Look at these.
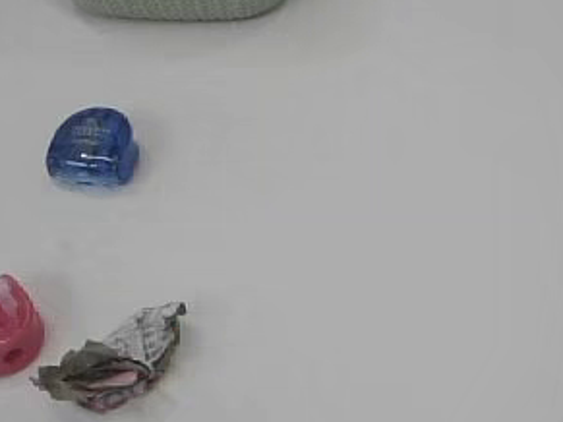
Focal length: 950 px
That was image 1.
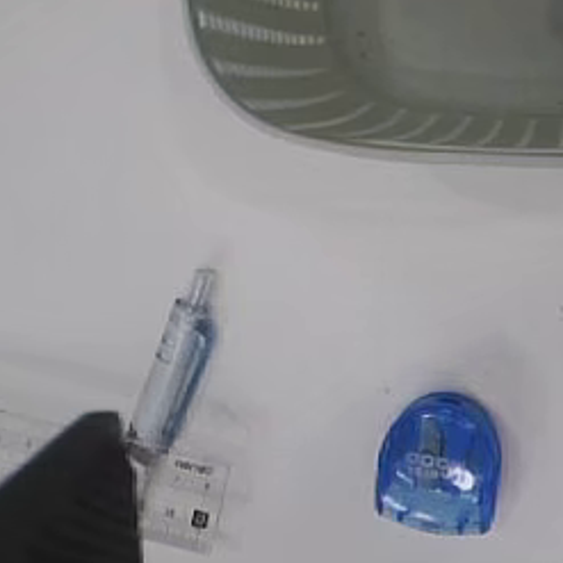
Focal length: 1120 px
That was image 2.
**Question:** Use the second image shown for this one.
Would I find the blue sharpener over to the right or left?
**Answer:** right

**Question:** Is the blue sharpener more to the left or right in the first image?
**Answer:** left

